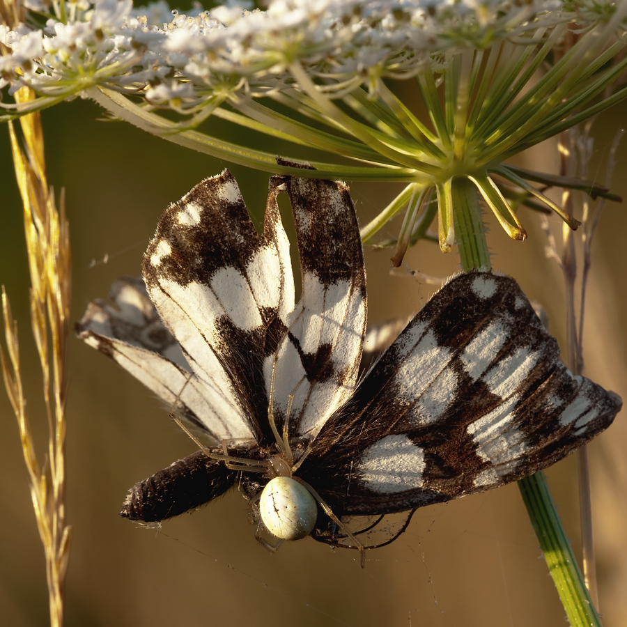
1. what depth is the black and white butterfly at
About 70 mm.
